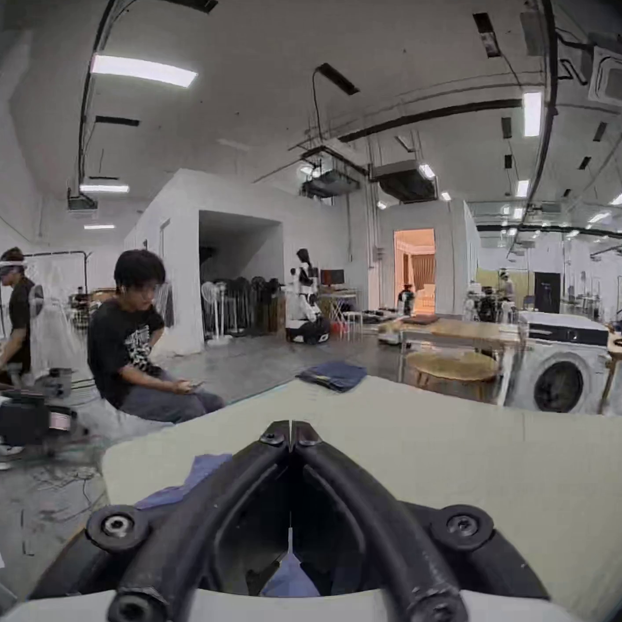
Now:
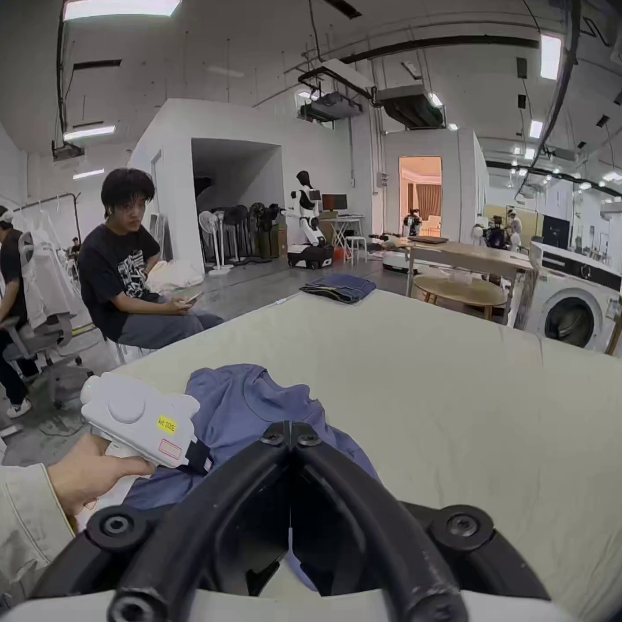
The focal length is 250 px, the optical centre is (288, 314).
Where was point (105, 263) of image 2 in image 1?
[113, 335]
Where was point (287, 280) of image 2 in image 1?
[285, 355]
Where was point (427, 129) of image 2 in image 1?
[420, 201]
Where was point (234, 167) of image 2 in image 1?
[238, 240]
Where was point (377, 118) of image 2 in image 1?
[373, 194]
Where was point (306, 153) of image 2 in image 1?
[306, 229]
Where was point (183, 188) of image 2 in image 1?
[188, 257]
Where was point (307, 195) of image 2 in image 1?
[306, 271]
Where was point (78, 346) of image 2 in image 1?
[75, 400]
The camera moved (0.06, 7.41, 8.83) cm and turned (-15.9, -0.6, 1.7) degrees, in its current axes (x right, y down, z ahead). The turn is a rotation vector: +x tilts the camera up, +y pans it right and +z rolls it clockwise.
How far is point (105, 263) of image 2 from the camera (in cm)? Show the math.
Same point in image 1: (113, 335)
Lens distortion: too large to triangulate
Depth: about 89.9 cm
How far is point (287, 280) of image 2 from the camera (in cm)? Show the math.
Same point in image 1: (285, 355)
Lens distortion: small
Without the rotation = (285, 355) rotated by (15.9, 0.6, -1.7) degrees = (288, 285)
Shift in y = 285 - 280 = 5 px, too small to triangulate
Depth: about 348.0 cm
